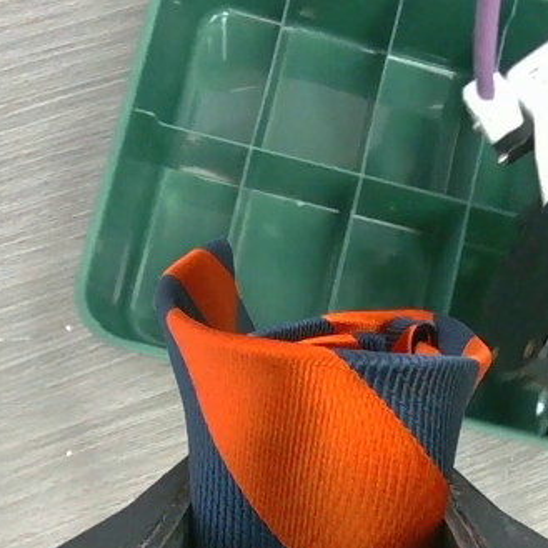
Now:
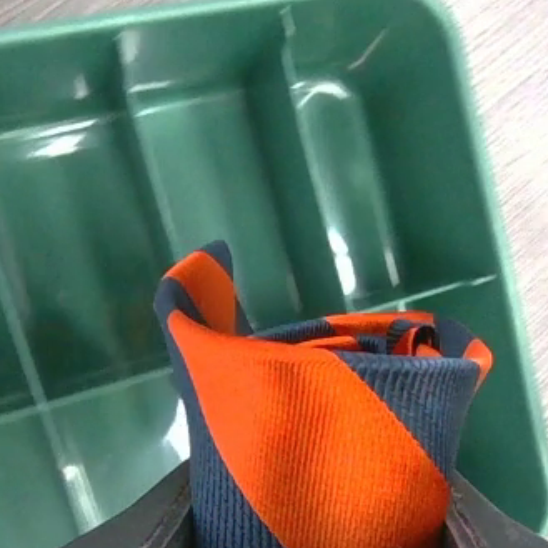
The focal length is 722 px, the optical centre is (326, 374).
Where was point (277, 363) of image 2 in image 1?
moved
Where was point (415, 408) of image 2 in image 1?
moved
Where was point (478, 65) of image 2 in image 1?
out of view
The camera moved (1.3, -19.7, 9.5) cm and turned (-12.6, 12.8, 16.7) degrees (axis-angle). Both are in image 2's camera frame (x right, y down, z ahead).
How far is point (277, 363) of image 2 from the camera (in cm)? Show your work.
In image 1: it moved, so can't triangulate
Estimated depth ~ 9.9 cm
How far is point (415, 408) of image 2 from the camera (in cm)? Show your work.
In image 1: it moved, so can't triangulate
Estimated depth ~ 10.3 cm
